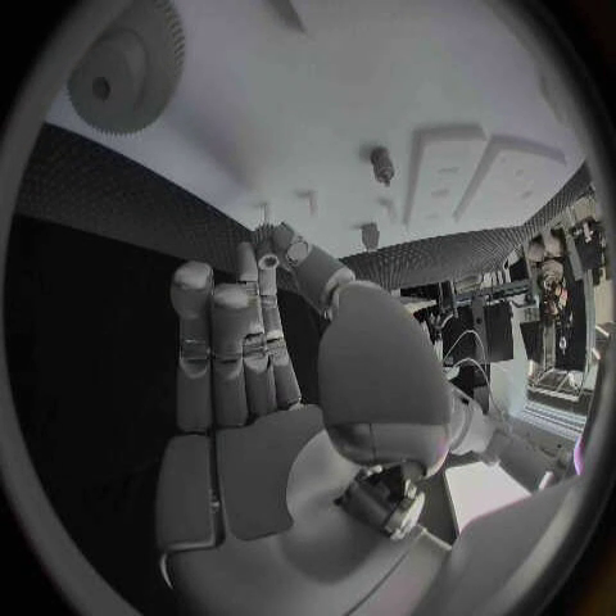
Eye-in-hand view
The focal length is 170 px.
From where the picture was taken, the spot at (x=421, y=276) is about 43.3 cm away.
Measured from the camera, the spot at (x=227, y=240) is 19.3 cm away.
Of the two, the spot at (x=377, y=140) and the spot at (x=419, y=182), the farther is the spot at (x=419, y=182).
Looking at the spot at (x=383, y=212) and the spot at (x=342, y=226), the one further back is the spot at (x=342, y=226).
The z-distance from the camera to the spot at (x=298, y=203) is 14.4 cm.
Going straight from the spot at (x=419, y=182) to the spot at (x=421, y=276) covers 41.3 cm.
